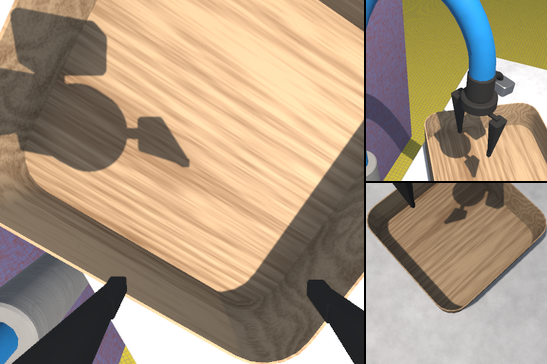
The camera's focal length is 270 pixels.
Tell me the distance from the viewpoint to the bin seen at (x=208, y=151).
=> 0.280m
Tell me the distance from the viewpoint to point (x=232, y=70).
=> 0.265m
Tell me the distance from the viewpoint to point (x=116, y=50).
=> 0.269m
Tell me the distance from the viewpoint to point (x=204, y=84).
=> 0.269m
